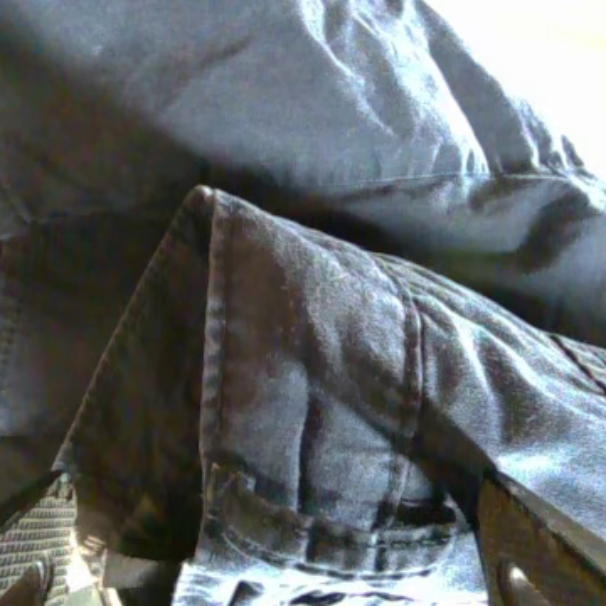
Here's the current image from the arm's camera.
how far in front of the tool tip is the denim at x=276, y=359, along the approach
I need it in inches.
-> 0.7 inches
